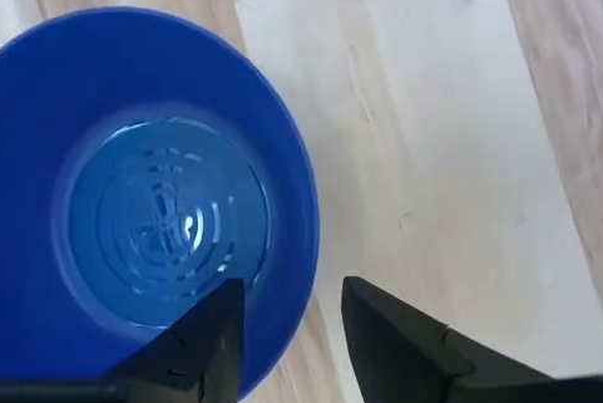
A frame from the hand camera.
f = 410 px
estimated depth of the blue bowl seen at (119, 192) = 0.158 m
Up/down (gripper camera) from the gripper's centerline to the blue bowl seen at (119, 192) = up
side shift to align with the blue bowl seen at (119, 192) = left: 0.065 m
